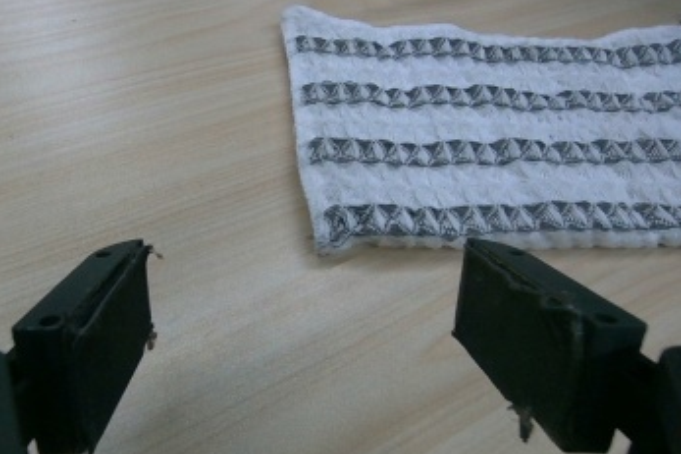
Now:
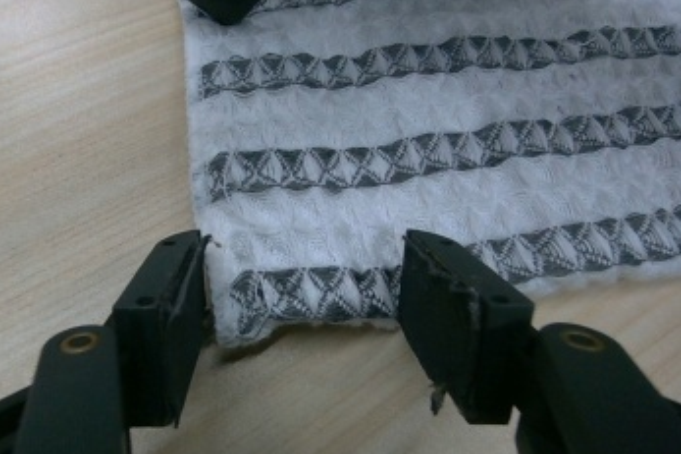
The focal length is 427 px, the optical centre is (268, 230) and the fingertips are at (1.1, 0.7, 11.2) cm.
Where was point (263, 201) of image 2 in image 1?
[346, 168]
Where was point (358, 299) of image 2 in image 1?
[411, 225]
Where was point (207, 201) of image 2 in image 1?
[307, 163]
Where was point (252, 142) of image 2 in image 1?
[338, 133]
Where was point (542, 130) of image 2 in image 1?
[538, 147]
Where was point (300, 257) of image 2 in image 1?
[371, 199]
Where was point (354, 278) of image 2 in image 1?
[409, 212]
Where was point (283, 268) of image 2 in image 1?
[360, 203]
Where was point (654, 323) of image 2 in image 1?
[620, 279]
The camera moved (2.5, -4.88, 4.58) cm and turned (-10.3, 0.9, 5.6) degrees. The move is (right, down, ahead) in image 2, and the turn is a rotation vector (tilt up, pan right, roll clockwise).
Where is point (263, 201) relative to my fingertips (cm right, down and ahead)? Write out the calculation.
Same point in image 1: (346, 168)
Lens distortion: small
Corrected for the turn = (346, 168) rotated by (10.3, -0.9, -5.6) degrees = (332, 80)
Parallax in y = 80 - 201 = -121 px
Pixels from centre = 80 - 230 = -150 px
Depth = (focal length · move down - pixels from centre · move ahead) / parallax = (427 · (-4.88) - (-150) · 4.58) / (-121) = (-2083.76 - (-687)) / (-121) = -1396.76 / (-121) = 11.5 cm
Right of the camera = (x - centre x) · depth / focal length = (263 - 268) · 11.5 / 427 = -0.1 cm
Down from the camera = (y - centre y) · depth / focal length = (201 - 230) · 11.5 / 427 = -0.8 cm
Offset = (right, down, depth) - fingertips = (-0.1, -0.8, 11.5) - (1.1, 0.7, 11.2) = (-1.2, -1.5, 0.3) cm
Would the fingertips close on that exact spot? maybe
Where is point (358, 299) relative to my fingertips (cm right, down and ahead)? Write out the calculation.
Same point in image 1: (411, 225)
Lens distortion: small
Corrected for the turn = (411, 225) rotated by (10.3, -0.9, -5.6) degrees = (402, 134)
Parallax in y = 134 - 299 = -165 px
Pixels from centre = 134 - 230 = -96 px
Depth = (focal length · move down - pixels from centre · move ahead) / parallax = (427 · (-4.88) - (-96) · 4.58) / (-165) = (-2083.76 - (-439.68)) / (-165) = -1644.08 / (-165) = 10.0 cm
Right of the camera = (x - centre x) · depth / focal length = (358 - 268) · 10.0 / 427 = 2.1 cm
Down from the camera = (y - centre y) · depth / focal length = (299 - 230) · 10.0 / 427 = 1.6 cm
Offset = (right, down, depth) - fingertips = (2.1, 1.6, 10.0) - (1.1, 0.7, 11.2) = (1.0, 0.9, -1.2) cm
Would the fingertips close on that exact spot? yes
